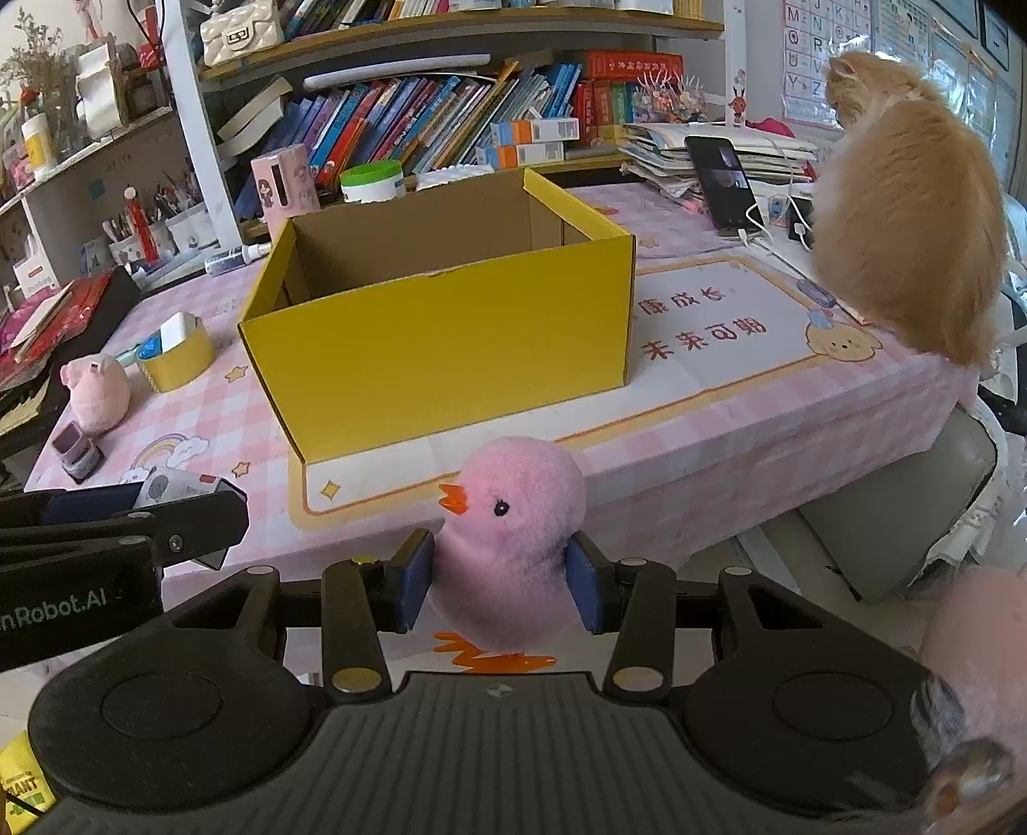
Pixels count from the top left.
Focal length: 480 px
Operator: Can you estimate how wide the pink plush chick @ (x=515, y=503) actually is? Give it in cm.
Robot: roughly 4 cm
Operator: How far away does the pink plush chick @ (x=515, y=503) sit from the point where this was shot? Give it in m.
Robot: roughly 0.13 m
